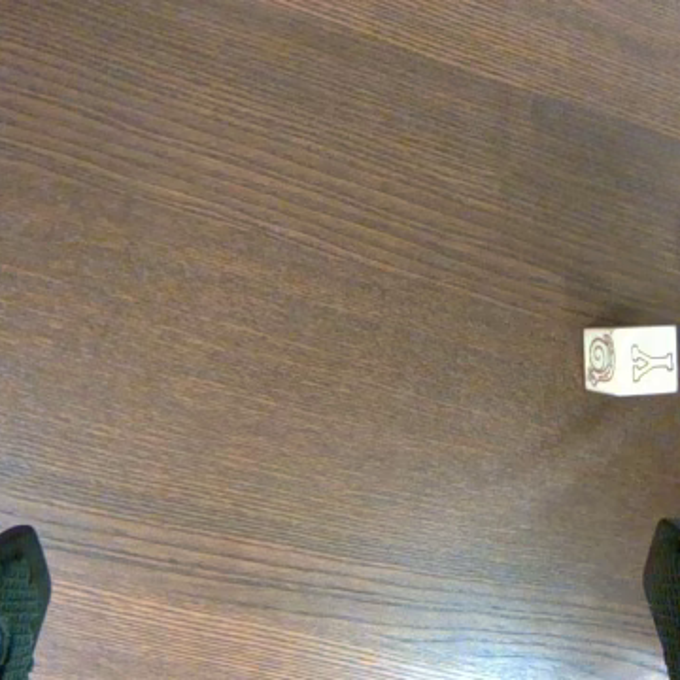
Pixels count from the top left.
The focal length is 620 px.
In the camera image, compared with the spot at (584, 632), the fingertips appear higher.
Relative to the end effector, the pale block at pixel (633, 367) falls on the right.
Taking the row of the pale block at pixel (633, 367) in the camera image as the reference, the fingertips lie below it.
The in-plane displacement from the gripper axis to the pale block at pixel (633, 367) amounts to 12.6 cm right and 5.8 cm down.
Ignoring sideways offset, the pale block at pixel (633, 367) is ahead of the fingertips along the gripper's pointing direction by 17.0 cm.
